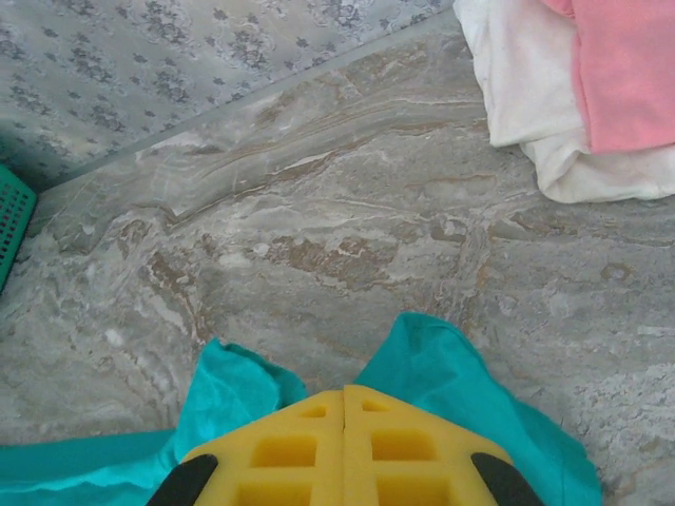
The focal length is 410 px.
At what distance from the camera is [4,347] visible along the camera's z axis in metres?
0.501

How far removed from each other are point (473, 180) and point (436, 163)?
1.36 inches

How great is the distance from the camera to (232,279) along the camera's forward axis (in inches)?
14.67

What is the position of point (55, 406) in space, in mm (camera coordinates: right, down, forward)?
(-289, 156, 415)

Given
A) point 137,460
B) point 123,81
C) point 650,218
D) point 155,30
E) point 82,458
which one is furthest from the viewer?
point 123,81

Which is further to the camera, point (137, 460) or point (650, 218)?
point (137, 460)

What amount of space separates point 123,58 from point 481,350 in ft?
1.568

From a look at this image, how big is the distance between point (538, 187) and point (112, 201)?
48.7 cm

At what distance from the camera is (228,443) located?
0.068 meters

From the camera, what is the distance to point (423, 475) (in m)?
0.058

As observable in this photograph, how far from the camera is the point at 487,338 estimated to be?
10.03 inches

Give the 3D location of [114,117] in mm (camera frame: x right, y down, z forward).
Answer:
(-296, -180, 539)

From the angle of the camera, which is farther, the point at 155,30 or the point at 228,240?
the point at 155,30

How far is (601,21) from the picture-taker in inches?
10.54

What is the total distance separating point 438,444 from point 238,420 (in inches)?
6.07

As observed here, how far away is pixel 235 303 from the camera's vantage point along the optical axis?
360 mm

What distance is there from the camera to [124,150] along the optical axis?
573mm
